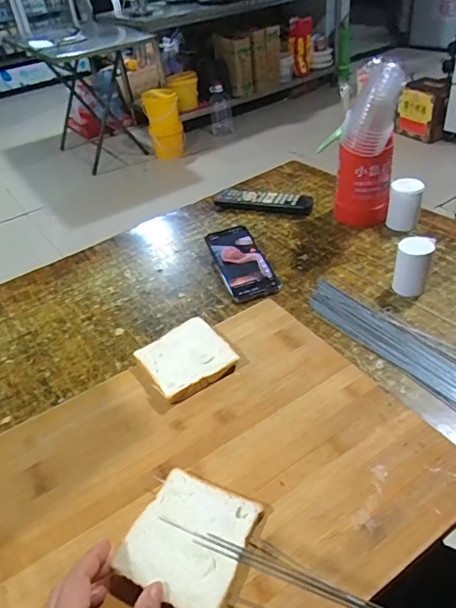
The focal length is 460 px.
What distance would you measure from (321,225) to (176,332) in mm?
355

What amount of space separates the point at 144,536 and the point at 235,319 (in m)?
0.29

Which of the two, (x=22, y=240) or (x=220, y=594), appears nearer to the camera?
(x=220, y=594)

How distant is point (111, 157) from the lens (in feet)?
8.05

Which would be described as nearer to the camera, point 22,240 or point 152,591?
point 152,591

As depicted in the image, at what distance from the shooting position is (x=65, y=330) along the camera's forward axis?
0.66 meters

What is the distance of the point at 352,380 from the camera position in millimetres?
521

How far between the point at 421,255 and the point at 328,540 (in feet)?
1.21

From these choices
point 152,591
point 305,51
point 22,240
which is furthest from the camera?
point 305,51

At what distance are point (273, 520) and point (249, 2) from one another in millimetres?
2488

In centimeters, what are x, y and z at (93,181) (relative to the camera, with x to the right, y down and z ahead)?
(-69.8, -63.2, 237.9)

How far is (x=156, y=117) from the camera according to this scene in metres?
2.30

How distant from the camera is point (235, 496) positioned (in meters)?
0.42

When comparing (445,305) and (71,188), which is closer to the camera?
(445,305)

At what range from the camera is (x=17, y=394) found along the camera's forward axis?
0.57 meters

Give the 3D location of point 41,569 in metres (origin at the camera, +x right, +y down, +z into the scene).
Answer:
(-0.161, 0.228, 0.396)

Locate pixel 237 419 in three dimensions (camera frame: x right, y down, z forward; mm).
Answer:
(10, 124, 495)

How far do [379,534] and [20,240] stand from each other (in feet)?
7.09

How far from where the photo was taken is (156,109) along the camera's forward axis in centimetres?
228.3

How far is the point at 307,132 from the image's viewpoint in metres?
2.09

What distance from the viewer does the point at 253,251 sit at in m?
0.72

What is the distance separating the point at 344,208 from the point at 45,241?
1.75m

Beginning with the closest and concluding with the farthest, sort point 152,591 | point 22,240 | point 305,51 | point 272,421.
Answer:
1. point 152,591
2. point 272,421
3. point 22,240
4. point 305,51
